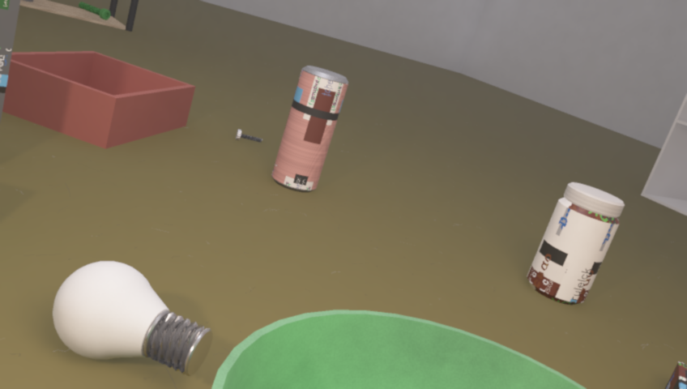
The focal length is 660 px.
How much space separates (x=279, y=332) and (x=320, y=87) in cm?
49.0

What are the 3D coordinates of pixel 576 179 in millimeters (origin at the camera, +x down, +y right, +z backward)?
(-34, 523, -1478)

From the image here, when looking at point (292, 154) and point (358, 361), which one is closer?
point (358, 361)

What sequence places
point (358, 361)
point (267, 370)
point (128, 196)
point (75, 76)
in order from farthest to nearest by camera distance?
point (75, 76) > point (128, 196) > point (358, 361) > point (267, 370)

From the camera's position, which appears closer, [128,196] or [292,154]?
[128,196]

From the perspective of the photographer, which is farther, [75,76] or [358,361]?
[75,76]

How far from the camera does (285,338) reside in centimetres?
24.2

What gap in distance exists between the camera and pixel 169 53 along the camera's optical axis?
1.408 meters

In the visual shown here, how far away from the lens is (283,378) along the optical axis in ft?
0.827

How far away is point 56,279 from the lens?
405mm

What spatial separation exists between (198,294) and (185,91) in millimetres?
440

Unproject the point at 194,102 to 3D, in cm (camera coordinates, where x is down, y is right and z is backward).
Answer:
(-14.2, -23.1, -101.6)

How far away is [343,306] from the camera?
0.492 m

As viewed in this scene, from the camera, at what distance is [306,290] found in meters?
0.499

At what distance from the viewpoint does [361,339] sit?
0.888 ft

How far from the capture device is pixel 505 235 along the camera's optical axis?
32.66 inches

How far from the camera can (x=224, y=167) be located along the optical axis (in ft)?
2.425

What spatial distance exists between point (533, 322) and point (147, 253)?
0.332 m

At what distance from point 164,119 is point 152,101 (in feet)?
0.160

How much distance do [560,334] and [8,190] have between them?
468mm

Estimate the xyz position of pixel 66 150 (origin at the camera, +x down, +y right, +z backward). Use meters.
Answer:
(-0.042, -0.267, -0.633)

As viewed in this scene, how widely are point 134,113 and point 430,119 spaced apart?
109.3cm

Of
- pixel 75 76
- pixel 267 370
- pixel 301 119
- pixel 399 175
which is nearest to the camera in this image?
pixel 267 370
